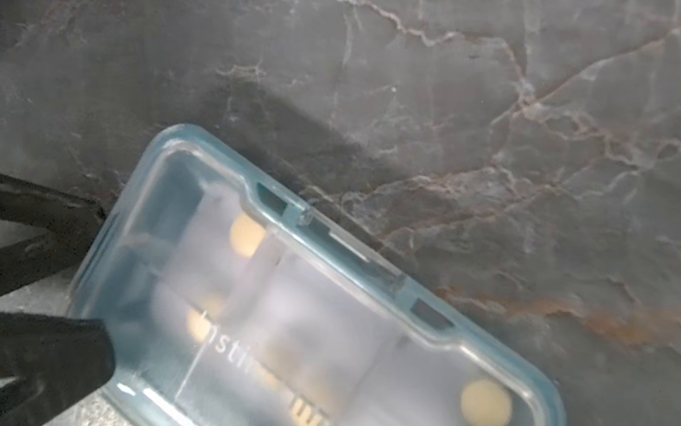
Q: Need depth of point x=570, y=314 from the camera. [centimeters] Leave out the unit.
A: 11.6
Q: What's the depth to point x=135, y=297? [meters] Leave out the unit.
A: 0.131
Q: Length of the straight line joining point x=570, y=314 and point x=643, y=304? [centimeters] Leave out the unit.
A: 1.6
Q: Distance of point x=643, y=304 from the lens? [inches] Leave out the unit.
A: 4.4
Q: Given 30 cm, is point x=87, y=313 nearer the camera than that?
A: yes
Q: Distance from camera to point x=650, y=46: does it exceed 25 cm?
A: no
